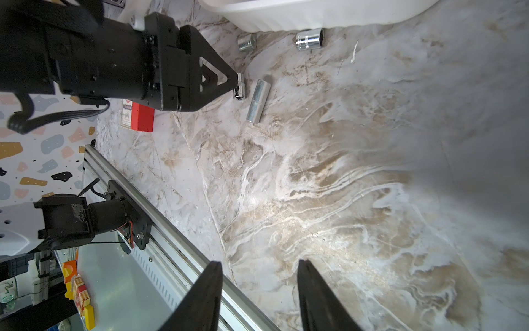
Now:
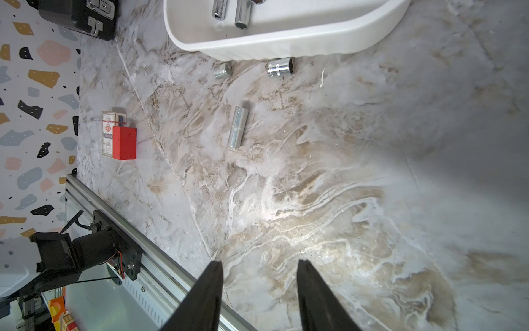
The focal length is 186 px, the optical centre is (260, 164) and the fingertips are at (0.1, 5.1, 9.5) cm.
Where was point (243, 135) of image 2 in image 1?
[263, 111]
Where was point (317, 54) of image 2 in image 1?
[352, 24]
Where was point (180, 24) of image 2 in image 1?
out of view
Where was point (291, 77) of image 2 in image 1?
[319, 50]
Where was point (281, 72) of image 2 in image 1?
[311, 44]
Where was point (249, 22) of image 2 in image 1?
out of view
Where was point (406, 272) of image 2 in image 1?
[428, 264]
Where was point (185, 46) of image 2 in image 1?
[212, 8]
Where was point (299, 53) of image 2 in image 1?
[332, 22]
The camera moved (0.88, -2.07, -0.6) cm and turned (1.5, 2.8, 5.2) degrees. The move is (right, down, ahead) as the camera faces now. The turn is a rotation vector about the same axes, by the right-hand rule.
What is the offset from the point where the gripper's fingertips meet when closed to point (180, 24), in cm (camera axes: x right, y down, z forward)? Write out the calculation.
Same point in image 1: out of view, so can't triangulate
Depth: about 21.6 cm
Right of the camera: about -9.4 cm
Down from the camera: about -15.2 cm
From the fingertips = (right, down, depth) - fingertips = (-9.4, -15.2, 21.6) - (0.1, 5.1, 9.5) = (-9.5, -20.3, 12.1) cm
Between the fingers? no
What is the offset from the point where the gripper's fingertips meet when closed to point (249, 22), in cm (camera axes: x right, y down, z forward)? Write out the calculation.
Same point in image 1: out of view, so can't triangulate
Depth: about 23.0 cm
Right of the camera: about -1.3 cm
Down from the camera: about -16.4 cm
From the fingertips = (right, down, depth) - fingertips = (-1.3, -16.4, 23.0) - (0.1, 5.1, 9.5) = (-1.4, -21.5, 13.5) cm
Between the fingers? no
